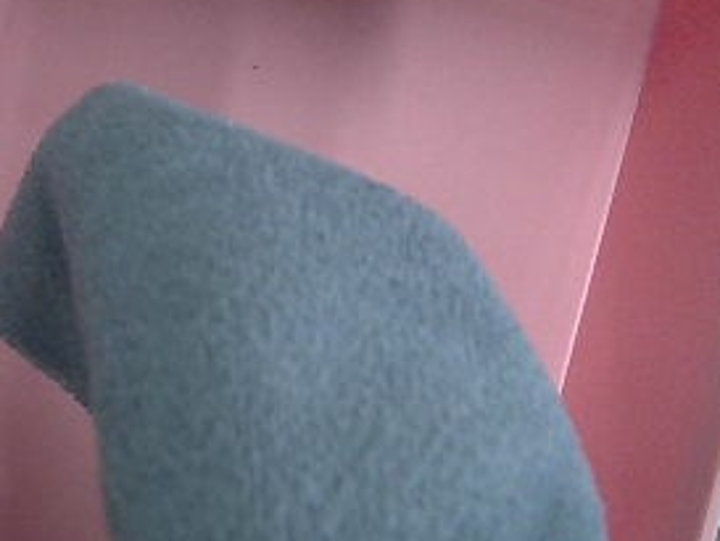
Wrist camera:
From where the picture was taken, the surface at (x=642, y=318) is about 383 millimeters away.
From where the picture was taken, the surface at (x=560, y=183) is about 414 millimeters away.
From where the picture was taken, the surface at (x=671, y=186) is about 382 millimeters away.
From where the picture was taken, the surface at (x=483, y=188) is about 411 millimeters away.
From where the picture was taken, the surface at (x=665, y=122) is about 393 millimeters away.
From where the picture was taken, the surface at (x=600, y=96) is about 411 millimeters away.
